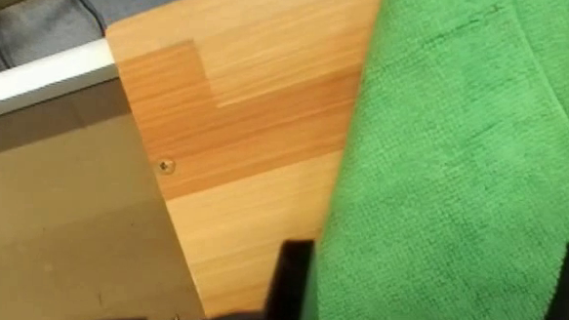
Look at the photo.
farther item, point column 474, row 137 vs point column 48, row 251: point column 48, row 251
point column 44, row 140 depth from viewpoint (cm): 44.5
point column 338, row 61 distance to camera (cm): 30.1
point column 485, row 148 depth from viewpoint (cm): 27.6
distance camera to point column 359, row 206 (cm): 29.5
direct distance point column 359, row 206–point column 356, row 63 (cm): 5.9
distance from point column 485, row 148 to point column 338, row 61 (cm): 7.2
